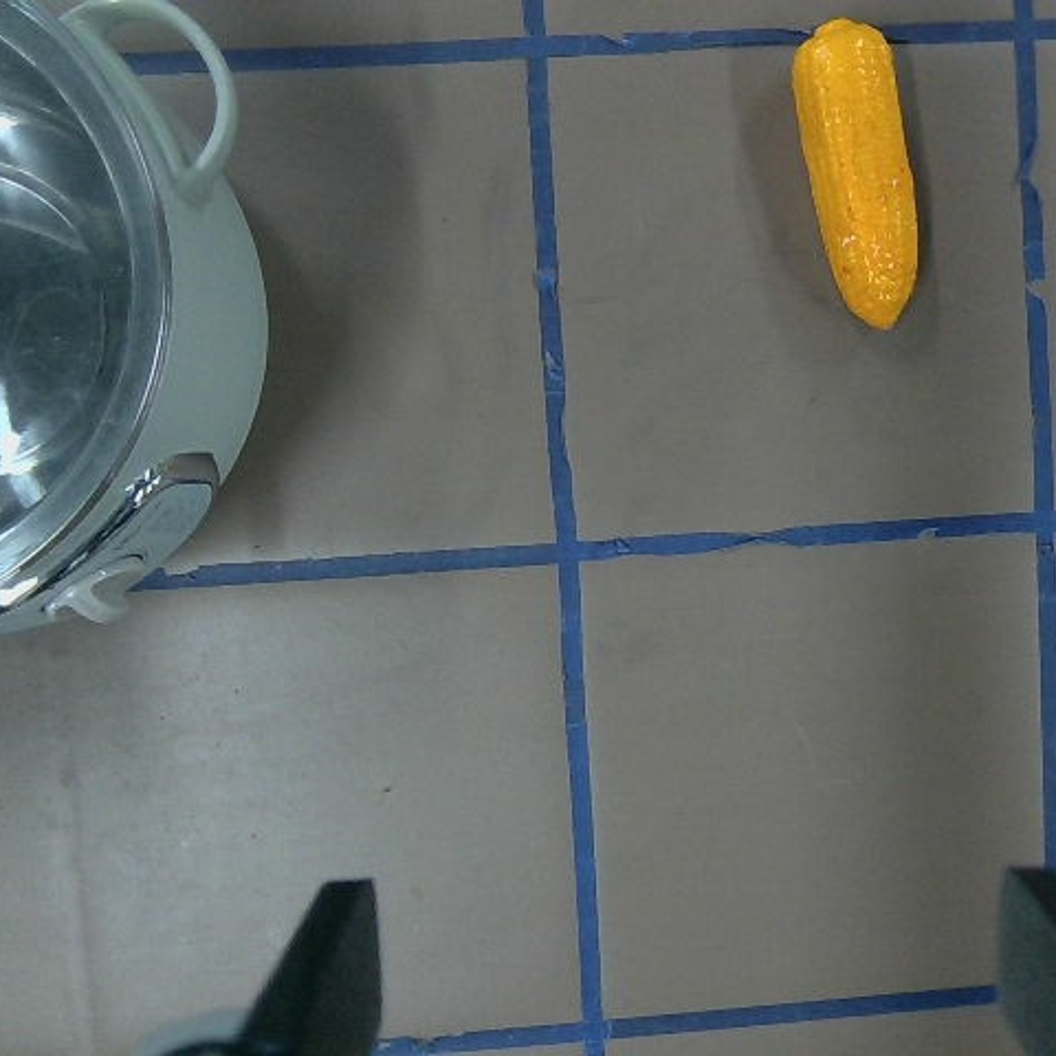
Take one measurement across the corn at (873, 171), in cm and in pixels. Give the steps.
True span ≈ 4.5 cm
Endpoints: (810, 182), (912, 165)
Apparent span = √((912 − 810)² + (182 − 165)²) = 103 px
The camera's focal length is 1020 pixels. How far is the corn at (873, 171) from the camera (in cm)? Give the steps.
Depth = focal length × true span / apparent span = 1020 × 4.5 / 103 = 44.6 cm
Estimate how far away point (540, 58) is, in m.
0.47
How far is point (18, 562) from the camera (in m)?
0.35
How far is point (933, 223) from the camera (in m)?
0.49
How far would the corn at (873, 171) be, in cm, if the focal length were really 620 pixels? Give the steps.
Depth = focal length × true span / apparent span = 620 × 4.5 / 103 = 27.1 cm
